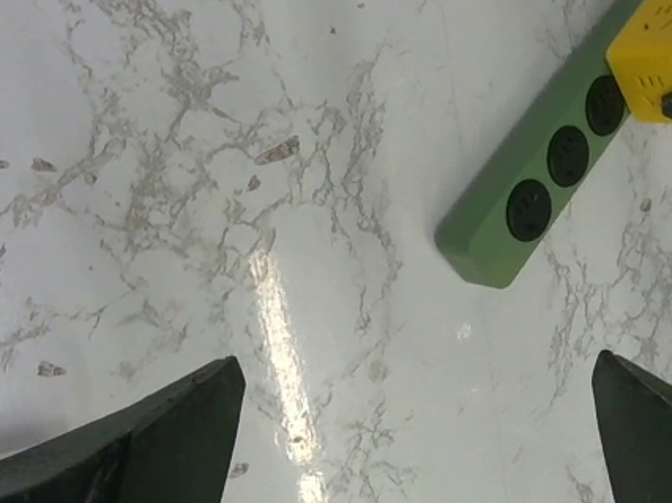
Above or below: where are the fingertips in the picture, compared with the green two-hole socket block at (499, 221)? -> Below.
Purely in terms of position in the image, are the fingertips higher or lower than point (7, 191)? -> Lower.
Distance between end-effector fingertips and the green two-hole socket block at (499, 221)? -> About 22.4 cm.
